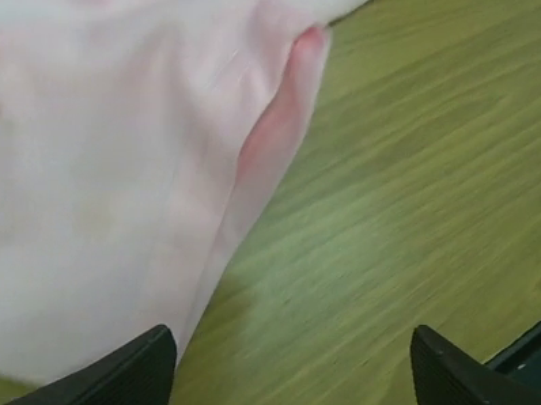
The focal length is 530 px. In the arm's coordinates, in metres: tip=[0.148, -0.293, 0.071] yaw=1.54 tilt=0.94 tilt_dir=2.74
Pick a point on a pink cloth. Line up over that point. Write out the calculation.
Pink cloth: at (93, 103)
Spot straight below the gripper: (226, 318)
Error right in the image ~ -0.046 m
Error up in the image ~ 0.074 m
Image right, in the arm's axes = (cos(yaw), sin(yaw)) = (cos(1.54), sin(1.54)) = (0.031, 1.000)
Image up, in the arm's axes = (-sin(yaw), cos(yaw)) = (-1.000, 0.031)
Move = error right * image right + error up * image up = -0.046 * (0.031, 1.000) + 0.074 * (-1.000, 0.031) = (-0.075, -0.044) m
New position = tip + move = (0.148, -0.293) + (-0.075, -0.044) = (0.073, -0.337) m
Length of the move = sqrt((-0.075)**2 + (-0.044)**2) = 0.087 m
Lined up already (within 0.02 m)? 0.087 >= 0.02, so no
